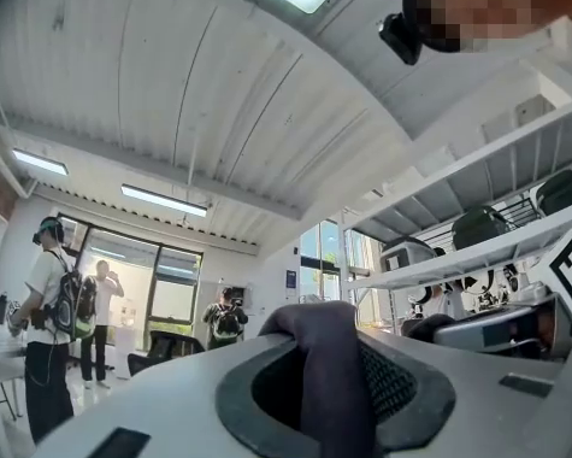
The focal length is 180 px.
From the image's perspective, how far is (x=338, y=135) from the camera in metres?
1.715

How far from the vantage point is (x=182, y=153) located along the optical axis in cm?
208.0

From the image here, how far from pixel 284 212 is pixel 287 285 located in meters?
2.329

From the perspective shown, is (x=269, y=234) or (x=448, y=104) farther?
(x=269, y=234)

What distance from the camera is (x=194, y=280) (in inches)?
149.15

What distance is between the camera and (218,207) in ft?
10.234

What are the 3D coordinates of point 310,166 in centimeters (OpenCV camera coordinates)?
(27.6, -76.1, 216.3)

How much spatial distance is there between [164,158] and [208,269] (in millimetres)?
2385

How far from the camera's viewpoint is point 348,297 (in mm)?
1029

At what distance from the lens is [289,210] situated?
9.516 ft

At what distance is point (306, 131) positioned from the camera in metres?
1.738

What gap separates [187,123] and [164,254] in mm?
2996

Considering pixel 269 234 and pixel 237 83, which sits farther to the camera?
pixel 269 234

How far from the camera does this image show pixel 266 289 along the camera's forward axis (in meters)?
4.165

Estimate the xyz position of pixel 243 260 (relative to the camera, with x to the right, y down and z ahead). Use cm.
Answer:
(-98.3, 72.5, 421.6)

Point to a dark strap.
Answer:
(341,417)

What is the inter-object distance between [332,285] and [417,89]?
5316mm

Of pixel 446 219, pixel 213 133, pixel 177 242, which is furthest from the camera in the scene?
pixel 177 242
